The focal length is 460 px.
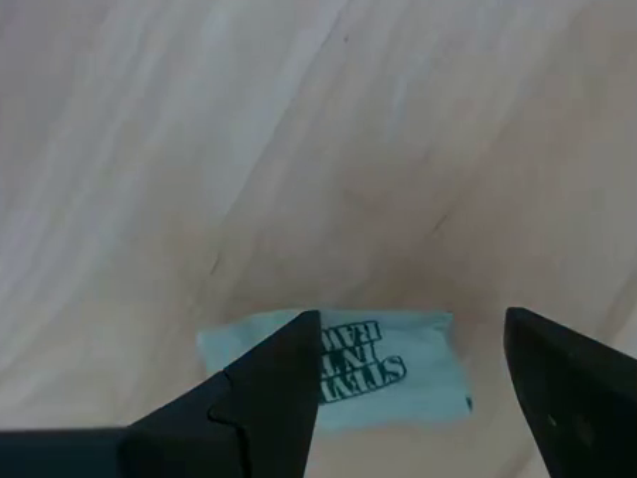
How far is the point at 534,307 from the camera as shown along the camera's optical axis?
112mm

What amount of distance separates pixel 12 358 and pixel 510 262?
0.431 feet

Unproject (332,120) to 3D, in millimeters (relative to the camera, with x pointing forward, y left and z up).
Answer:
(110, -4, 28)

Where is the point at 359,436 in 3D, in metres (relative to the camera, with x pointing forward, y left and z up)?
(0.121, -0.011, -0.053)

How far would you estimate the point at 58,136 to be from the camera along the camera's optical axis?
4.63 inches

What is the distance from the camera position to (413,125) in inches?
4.27

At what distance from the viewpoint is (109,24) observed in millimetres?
113

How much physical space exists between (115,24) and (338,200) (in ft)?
0.217

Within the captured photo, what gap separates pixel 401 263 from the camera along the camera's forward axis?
0.113m

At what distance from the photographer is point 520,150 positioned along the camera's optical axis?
4.20 inches

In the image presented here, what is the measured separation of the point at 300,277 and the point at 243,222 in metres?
0.020

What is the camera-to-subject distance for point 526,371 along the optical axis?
9.0 cm

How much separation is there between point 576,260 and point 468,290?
2.8 cm

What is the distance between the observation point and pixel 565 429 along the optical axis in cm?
7.5

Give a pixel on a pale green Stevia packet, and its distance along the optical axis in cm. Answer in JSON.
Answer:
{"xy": [346, 369], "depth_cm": 11.5}
